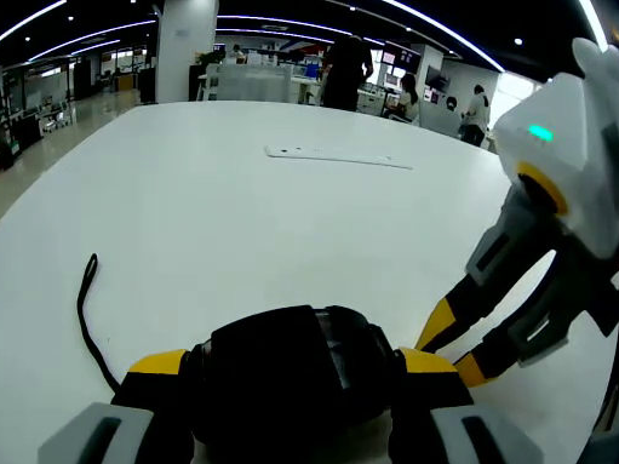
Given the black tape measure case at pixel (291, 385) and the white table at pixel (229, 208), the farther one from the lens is the white table.
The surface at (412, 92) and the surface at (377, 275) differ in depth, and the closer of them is the surface at (377, 275).
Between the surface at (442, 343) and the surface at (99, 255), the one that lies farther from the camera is the surface at (99, 255).
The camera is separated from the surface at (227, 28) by 463.1 cm.
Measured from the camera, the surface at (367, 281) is 21.2 cm away.
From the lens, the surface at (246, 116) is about 62.6 cm away.
